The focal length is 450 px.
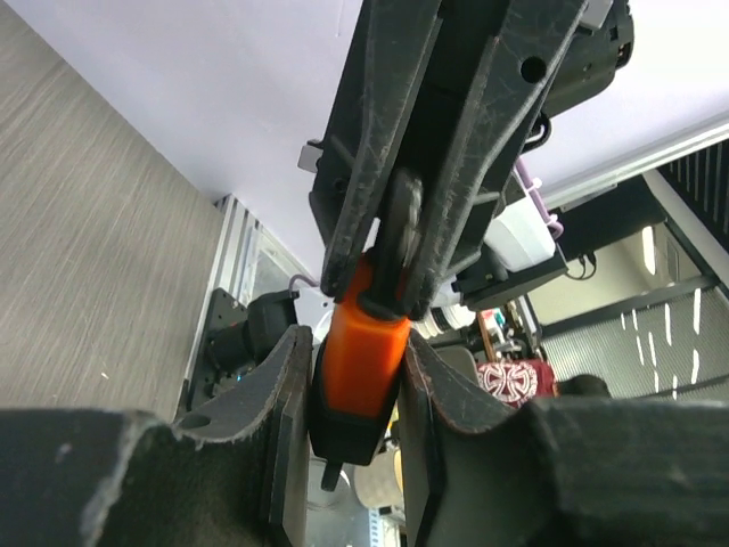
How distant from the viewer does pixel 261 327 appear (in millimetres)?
546

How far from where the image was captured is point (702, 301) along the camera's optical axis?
392.2cm

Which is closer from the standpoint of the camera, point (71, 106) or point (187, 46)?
point (71, 106)

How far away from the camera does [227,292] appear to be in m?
0.67

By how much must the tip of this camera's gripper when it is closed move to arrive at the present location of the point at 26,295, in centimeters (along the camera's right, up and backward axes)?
(-31.2, 0.0, -26.2)

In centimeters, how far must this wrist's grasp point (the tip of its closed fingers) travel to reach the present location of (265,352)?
41.8

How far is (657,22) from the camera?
0.61m

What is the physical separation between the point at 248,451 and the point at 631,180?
1.00m

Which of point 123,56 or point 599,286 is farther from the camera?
point 599,286

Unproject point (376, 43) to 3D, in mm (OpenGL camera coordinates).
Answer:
(3, 60, -115)

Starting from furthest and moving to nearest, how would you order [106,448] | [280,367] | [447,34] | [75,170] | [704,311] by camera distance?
[704,311] > [75,170] > [447,34] > [280,367] > [106,448]

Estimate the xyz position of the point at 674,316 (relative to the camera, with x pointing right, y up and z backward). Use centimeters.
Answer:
(279.5, -36.5, -399.7)

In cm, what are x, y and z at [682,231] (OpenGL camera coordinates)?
(280.3, 38.8, -390.7)

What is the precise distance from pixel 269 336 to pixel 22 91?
0.39 m

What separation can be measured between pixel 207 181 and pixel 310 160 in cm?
66.2

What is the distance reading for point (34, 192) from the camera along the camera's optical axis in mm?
458

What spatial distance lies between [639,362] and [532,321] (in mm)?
3805

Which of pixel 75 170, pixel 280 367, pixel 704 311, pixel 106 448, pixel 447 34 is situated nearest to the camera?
pixel 106 448

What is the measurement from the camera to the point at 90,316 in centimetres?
46.3

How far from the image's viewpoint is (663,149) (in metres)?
0.76

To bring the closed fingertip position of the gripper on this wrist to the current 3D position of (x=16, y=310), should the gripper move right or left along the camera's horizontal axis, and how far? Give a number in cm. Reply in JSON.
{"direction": "left", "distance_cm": 31.2}

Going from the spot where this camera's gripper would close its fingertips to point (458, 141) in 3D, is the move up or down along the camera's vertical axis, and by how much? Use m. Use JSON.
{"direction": "up", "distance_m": 0.051}

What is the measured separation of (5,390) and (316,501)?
1.512ft

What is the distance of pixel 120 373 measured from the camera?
47.0 centimetres

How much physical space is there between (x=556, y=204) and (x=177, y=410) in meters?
0.72

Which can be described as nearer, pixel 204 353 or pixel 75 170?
pixel 75 170

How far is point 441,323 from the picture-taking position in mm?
892
